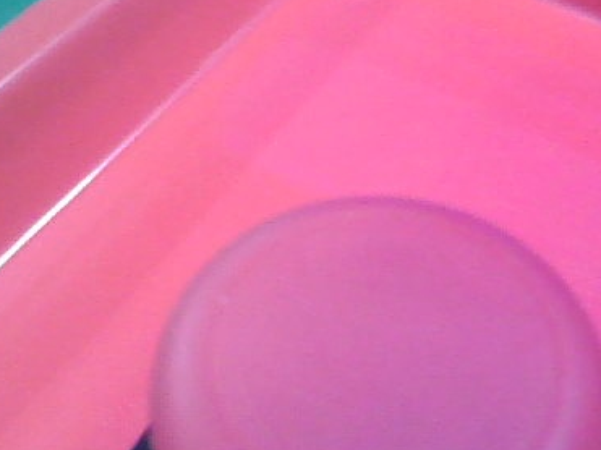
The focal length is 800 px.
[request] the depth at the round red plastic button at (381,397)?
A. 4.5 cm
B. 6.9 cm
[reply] B
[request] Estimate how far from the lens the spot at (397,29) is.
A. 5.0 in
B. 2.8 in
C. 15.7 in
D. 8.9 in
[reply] D
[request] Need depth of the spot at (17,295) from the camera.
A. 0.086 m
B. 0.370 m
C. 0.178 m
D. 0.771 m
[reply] C
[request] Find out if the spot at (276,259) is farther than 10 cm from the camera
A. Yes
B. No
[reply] B
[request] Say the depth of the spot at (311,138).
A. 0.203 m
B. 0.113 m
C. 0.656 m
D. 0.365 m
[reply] A
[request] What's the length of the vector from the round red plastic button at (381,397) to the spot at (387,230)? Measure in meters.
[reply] 0.019 m.
